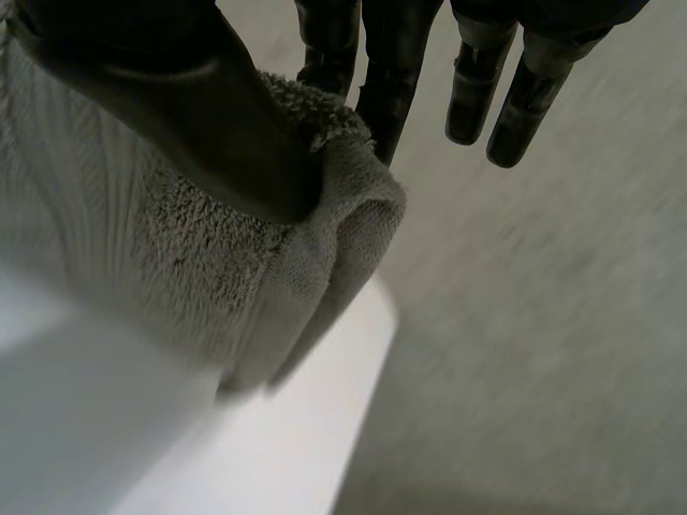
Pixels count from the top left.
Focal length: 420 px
Now determine: the spot at pixel column 457, row 350 or the spot at pixel column 628, row 222, which is farther from the camera?

spot at pixel column 457, row 350

The spot at pixel column 512, row 49 is it farther from camera than the spot at pixel column 528, row 334? Write 1 for yes and 0 for no.

0

what depth is the spot at pixel column 426, row 294 at
[centimetres]

67.1

What is the true 3D distance from the spot at pixel column 485, row 253 to the spot at pixel column 426, row 294 (centimetres)?

11.1

How far are the spot at pixel column 438, row 86 and the spot at pixel column 512, row 49 from each other (centimetres)?

10.1

Find the real distance, not the image one, between the spot at pixel column 528, row 334 and the spot at pixel column 628, row 222. [centimetres]

20.9

the depth at the spot at pixel column 485, row 253 (centimetres)?

62.8

Tell me the distance from the viewpoint to the spot at pixel column 438, row 86. [centimetres]

58.1

